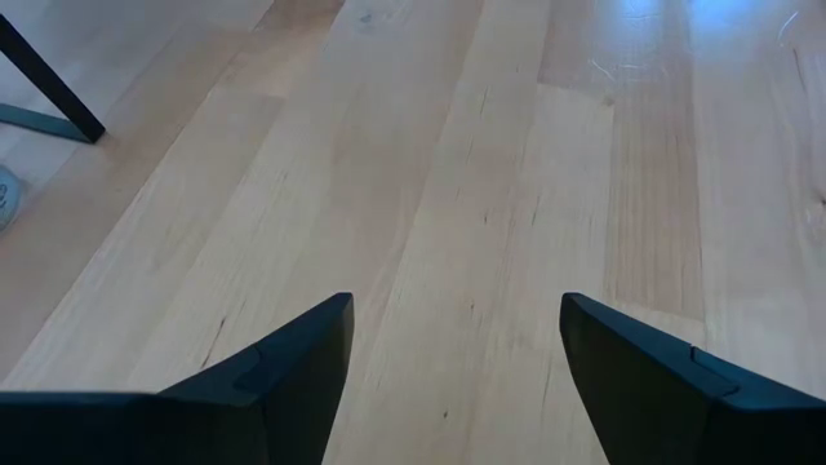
Tell me how far the end effector's fingertips are from the black metal bar at (87,131).
1) 22.5 cm
2) 7.4 cm
3) 4.3 cm
4) 12.9 cm
1
